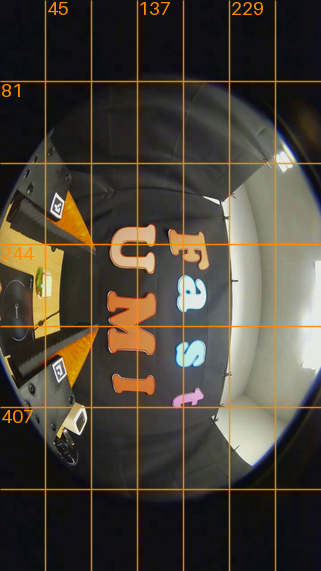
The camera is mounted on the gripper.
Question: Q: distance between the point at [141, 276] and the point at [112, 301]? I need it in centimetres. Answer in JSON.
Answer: {"answer_cm": 22}

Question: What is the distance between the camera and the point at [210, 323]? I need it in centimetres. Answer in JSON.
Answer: {"answer_cm": 81}

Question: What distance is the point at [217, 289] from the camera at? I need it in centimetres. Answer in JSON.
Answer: {"answer_cm": 85}

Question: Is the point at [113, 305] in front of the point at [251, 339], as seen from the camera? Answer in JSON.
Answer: {"answer": true}

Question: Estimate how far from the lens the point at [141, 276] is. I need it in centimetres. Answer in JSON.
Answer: {"answer_cm": 76}

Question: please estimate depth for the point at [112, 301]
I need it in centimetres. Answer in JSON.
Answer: {"answer_cm": 70}

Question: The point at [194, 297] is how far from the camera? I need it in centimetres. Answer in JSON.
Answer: {"answer_cm": 80}

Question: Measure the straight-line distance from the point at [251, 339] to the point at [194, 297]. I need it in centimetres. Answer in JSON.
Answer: {"answer_cm": 176}

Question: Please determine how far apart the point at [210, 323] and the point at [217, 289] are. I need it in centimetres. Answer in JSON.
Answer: {"answer_cm": 22}

